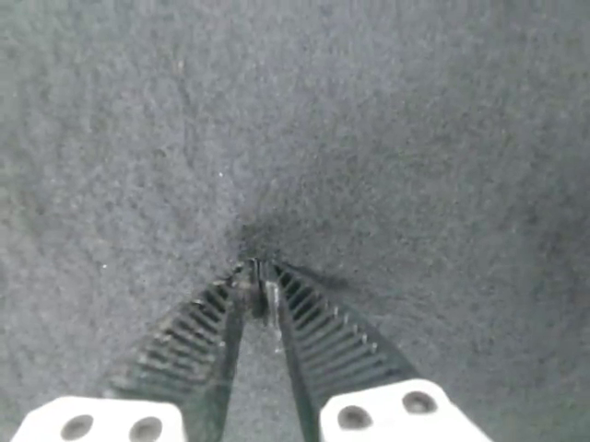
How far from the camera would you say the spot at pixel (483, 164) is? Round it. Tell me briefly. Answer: The spot at pixel (483, 164) sits about 0.12 m away.
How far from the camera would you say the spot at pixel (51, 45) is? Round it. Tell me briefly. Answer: The spot at pixel (51, 45) sits about 0.11 m away.
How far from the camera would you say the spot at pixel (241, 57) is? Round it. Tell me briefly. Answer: The spot at pixel (241, 57) sits about 0.11 m away.
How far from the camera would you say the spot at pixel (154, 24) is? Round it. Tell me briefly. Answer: The spot at pixel (154, 24) sits about 0.11 m away.
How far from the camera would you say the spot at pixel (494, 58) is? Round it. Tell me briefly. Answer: The spot at pixel (494, 58) sits about 0.12 m away.
